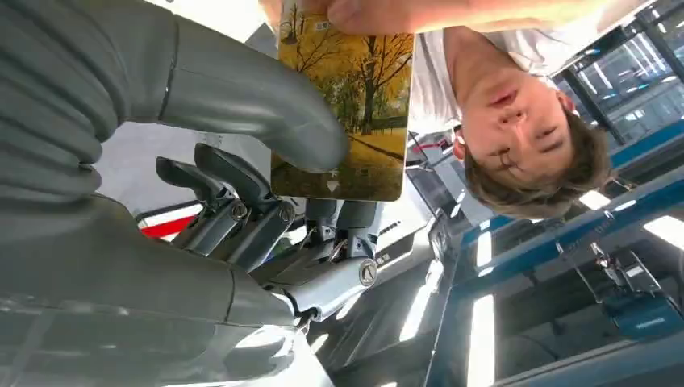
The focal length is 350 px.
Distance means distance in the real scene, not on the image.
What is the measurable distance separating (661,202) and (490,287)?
174.8 cm

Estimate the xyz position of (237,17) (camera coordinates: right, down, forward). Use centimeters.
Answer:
(-16.3, -27.6, 53.6)

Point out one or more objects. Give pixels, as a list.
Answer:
- card (355, 89)

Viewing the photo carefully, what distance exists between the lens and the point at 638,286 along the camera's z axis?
168.1cm

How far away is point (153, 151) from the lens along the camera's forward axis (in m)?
2.320

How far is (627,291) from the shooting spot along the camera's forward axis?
172.4cm

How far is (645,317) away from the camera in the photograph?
160.6cm

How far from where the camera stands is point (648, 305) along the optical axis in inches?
63.96

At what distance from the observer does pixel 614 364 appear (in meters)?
1.802

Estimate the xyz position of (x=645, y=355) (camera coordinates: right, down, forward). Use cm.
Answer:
(150.9, 79.9, 172.5)

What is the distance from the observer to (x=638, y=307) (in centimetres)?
164.7

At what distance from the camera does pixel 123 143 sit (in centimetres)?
203.8
